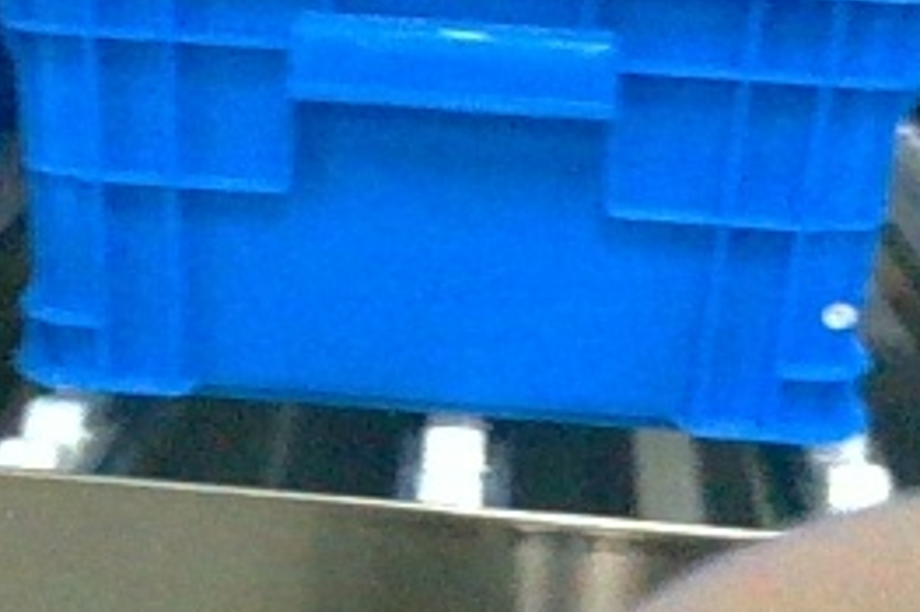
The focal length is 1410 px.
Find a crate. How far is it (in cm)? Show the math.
Position in the image: (425, 141)
Endpoints: (27, 113), (885, 177)
Size in pixels = sqrt((885 - 27)^2 + (177 - 113)^2) = 860 px
Actual size: about 28.6 cm
Depth = focal length * actual size / size in pixels = 1410 * 28.6 / 860 = 46.9 cm
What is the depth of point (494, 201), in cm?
47.4
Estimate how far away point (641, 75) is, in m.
0.446
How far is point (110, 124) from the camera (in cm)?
46.6
